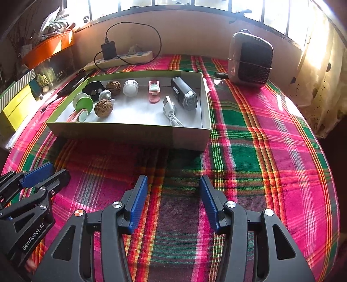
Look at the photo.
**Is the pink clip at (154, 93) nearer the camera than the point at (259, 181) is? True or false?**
false

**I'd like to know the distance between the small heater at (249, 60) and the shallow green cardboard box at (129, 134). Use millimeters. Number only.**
282

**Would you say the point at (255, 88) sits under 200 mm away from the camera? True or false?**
false

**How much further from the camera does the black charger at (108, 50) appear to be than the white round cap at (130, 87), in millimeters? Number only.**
133

